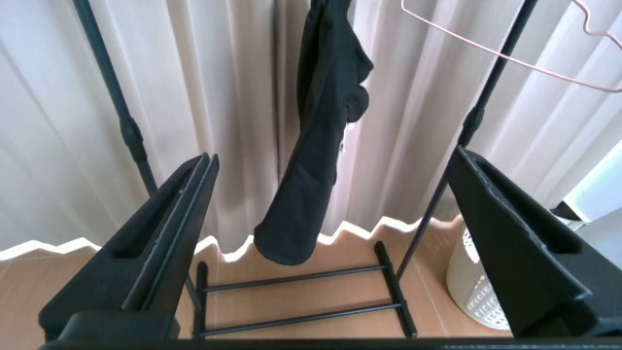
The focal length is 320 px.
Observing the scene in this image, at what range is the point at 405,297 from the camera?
4.186 ft

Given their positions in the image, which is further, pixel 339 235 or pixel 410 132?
pixel 339 235

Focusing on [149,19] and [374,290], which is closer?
[149,19]

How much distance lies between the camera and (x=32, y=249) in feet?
4.29

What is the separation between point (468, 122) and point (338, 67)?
44.2 cm

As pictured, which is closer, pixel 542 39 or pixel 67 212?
pixel 542 39

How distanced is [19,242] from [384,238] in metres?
1.52

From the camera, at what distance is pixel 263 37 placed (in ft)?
2.60

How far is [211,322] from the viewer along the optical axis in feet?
3.87

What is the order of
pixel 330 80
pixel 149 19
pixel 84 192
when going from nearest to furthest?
pixel 330 80 < pixel 149 19 < pixel 84 192

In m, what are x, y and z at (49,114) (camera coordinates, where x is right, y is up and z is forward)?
(-0.719, 0.161, 0.888)

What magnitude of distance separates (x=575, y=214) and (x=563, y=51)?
0.99 m

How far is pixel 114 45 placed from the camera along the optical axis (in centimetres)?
74.7

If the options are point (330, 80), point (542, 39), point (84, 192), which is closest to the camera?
point (330, 80)

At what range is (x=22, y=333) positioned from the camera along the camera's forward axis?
113.3 cm

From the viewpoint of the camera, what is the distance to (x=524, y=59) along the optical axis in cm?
95.5

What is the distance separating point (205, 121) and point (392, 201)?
2.703 ft

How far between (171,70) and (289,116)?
0.34 meters

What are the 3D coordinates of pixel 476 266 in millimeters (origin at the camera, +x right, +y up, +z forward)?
(564, -315, 1051)

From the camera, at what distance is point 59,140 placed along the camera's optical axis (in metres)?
0.96

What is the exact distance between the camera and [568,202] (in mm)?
1578

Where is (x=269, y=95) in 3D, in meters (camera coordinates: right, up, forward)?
(-0.106, 0.218, 0.910)

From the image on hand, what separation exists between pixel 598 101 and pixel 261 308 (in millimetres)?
1441
